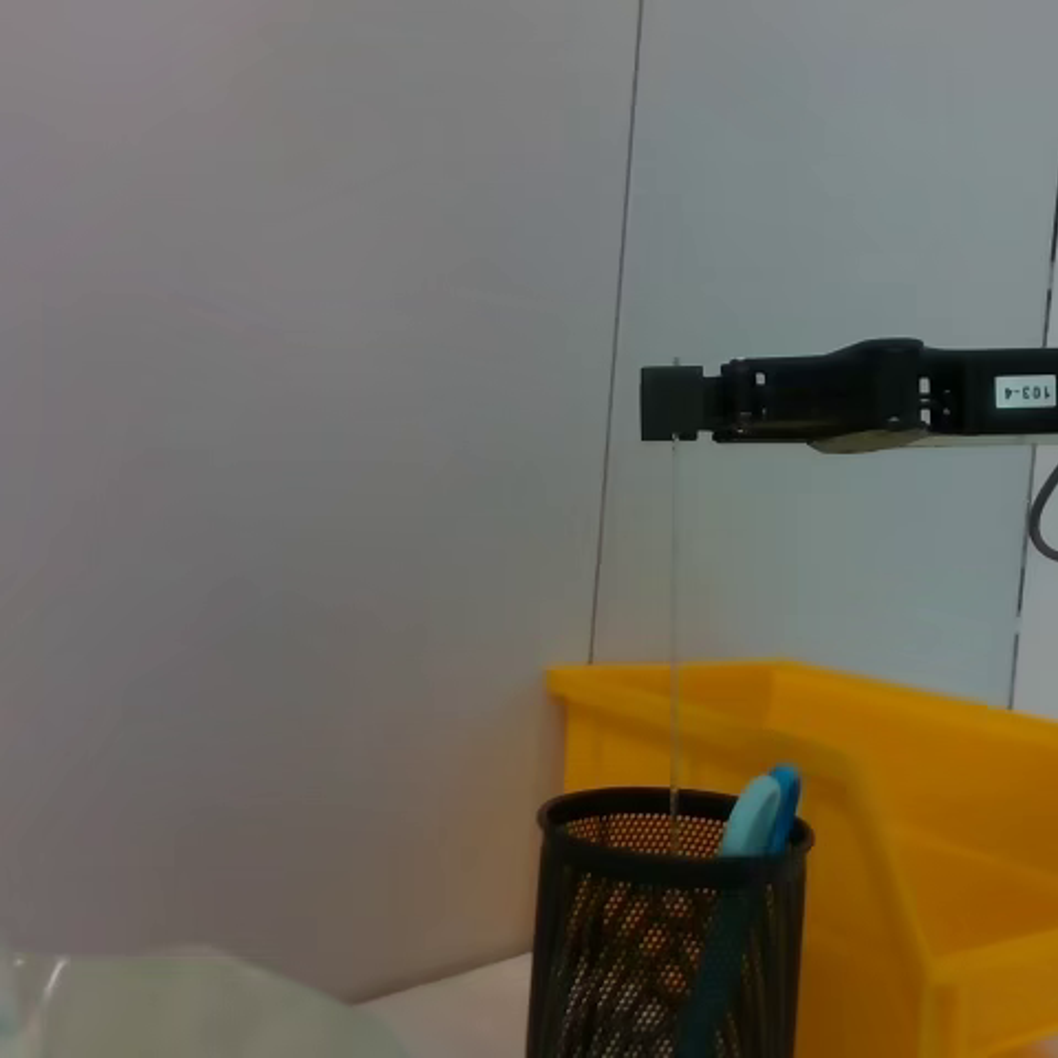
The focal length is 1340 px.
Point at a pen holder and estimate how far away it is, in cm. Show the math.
Location: (668, 942)
Endpoints: (536, 920), (800, 933)
Apparent size = √((800 − 536)² + (933 − 920)²) = 264 px
Real size ≈ 7.6 cm
Distance from the camera = focal length × real size ÷ apparent size = 1340 × 7.6 ÷ 264 = 38.6 cm
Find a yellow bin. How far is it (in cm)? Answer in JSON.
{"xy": [986, 898], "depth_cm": 54.9}
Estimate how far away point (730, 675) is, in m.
0.633
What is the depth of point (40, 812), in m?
0.416
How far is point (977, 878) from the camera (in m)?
0.553
